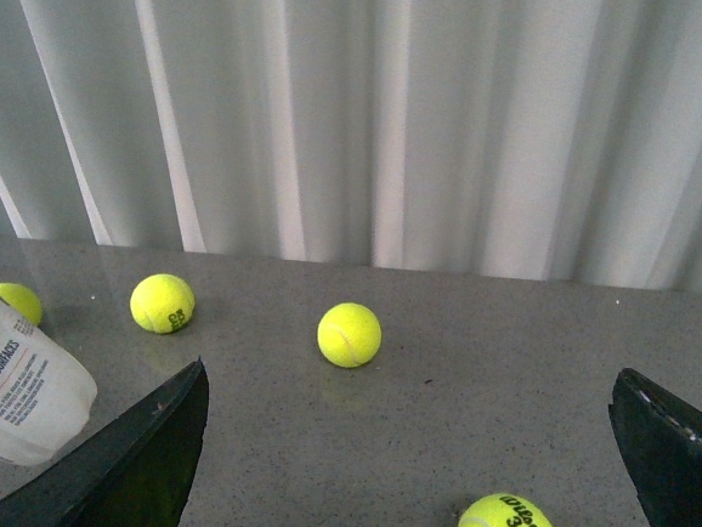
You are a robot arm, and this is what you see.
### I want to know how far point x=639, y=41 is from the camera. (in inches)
About 21.5 in.

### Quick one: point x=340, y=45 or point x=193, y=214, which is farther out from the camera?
Point x=193, y=214.

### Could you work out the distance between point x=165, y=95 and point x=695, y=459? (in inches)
About 26.1 in.

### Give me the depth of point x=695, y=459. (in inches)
About 3.0 in.

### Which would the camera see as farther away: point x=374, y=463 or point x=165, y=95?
Point x=165, y=95.

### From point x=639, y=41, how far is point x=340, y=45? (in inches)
About 13.6 in.

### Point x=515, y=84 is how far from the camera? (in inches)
About 22.5 in.

